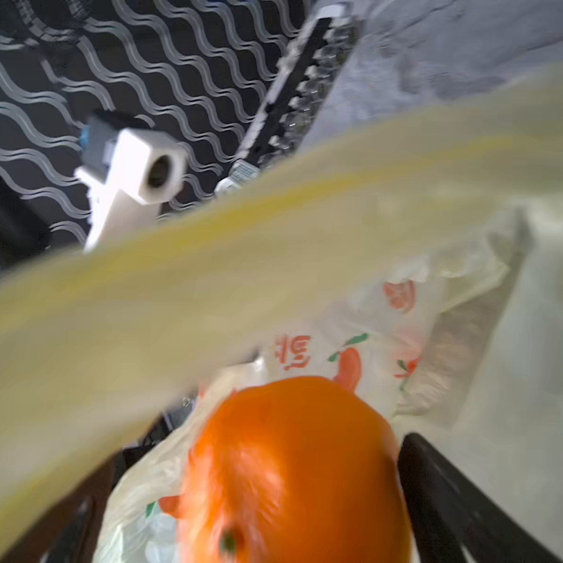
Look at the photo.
Give the horizontal offset in the image from the fingertips to the orange seen at [292, 493].
right by 0.8 cm
